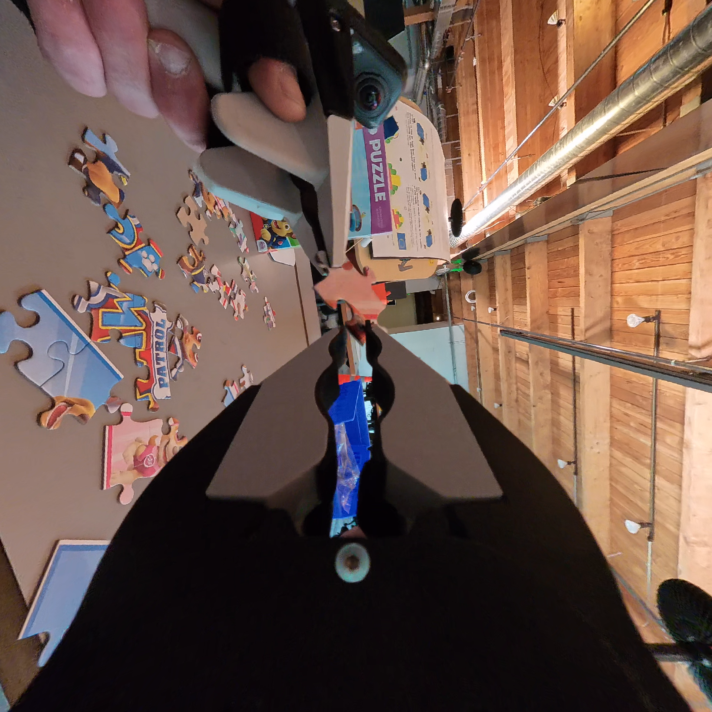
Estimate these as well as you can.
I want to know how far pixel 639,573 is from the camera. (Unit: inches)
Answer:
133.3
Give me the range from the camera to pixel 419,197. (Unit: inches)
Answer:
24.1
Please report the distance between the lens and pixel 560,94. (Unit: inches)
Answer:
144.2
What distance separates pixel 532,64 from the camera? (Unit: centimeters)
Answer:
397.5
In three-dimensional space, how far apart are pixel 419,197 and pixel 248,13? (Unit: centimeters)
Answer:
56.1
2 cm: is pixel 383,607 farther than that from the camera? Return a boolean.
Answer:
True
